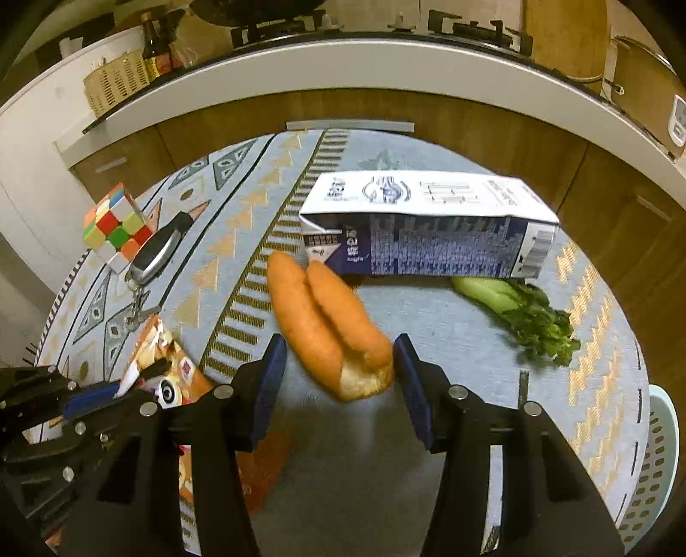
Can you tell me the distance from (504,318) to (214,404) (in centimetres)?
13.5

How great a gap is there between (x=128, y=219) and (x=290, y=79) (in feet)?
0.687

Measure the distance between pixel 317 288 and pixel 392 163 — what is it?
5.70 inches

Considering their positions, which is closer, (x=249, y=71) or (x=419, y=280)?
(x=419, y=280)

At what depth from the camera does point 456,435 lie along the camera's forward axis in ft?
0.197

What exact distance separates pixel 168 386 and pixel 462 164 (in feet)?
0.886

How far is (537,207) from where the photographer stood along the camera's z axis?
0.336 feet

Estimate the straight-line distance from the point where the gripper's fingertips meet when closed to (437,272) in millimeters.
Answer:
62

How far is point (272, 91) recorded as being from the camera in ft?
0.747

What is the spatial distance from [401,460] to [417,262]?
3.76 inches

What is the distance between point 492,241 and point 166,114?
40.6 cm

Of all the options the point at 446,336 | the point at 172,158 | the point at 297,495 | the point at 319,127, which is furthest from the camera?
the point at 172,158

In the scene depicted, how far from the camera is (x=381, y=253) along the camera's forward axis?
0.128 m

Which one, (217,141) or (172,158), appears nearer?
(217,141)

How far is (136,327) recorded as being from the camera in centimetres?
15.0

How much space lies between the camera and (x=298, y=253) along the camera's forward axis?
0.167 meters

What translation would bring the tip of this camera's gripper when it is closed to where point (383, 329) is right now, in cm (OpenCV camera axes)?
(2.0, -1.0, 0.3)

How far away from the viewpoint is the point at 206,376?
12.7 cm

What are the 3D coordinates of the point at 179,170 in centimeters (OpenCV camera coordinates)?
(-20.5, -13.6, 26.8)

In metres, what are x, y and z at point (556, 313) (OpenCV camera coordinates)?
(0.110, 0.018, 0.101)

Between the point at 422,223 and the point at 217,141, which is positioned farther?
the point at 217,141

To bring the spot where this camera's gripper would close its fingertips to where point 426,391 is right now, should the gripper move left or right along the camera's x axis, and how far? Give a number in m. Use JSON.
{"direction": "right", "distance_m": 0.027}

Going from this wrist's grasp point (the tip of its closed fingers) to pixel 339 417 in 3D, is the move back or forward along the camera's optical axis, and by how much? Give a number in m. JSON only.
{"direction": "back", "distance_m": 0.019}

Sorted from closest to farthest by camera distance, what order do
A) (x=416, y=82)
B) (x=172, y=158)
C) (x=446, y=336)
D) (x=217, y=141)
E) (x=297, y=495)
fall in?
(x=297, y=495), (x=446, y=336), (x=416, y=82), (x=217, y=141), (x=172, y=158)

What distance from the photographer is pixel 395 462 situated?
0.309 ft

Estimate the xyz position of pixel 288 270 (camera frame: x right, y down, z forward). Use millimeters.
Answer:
(-27, -4, 131)

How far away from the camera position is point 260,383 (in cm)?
8.5
